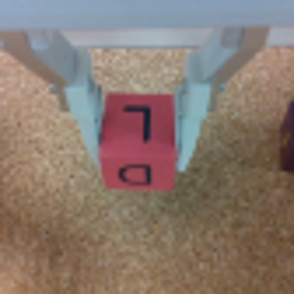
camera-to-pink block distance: 6.9 in
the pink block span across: 1.3 in
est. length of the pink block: 1.9 in
